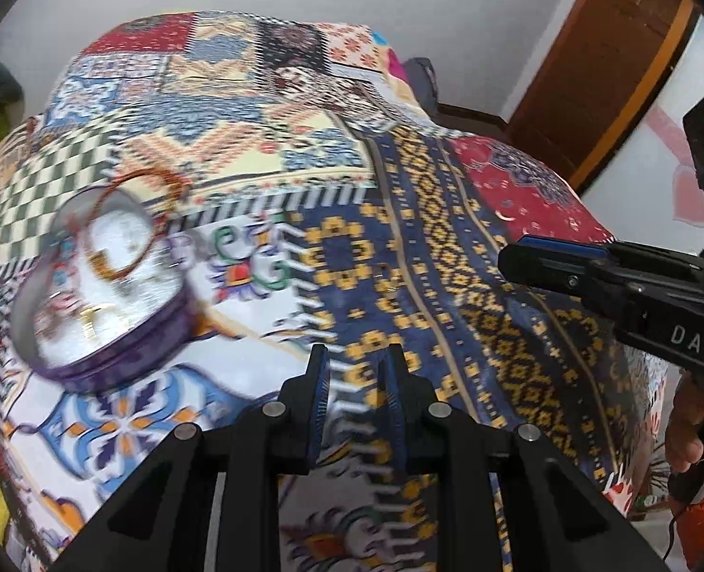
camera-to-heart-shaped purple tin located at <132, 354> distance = 9.4cm.
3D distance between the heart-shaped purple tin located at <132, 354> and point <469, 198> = 23.9cm.
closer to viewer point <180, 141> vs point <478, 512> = Point <478, 512>.
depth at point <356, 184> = 17.5cm.
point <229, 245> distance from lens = 15.0cm.
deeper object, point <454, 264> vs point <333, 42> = Point <333, 42>.
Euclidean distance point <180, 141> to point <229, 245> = 8.4cm.
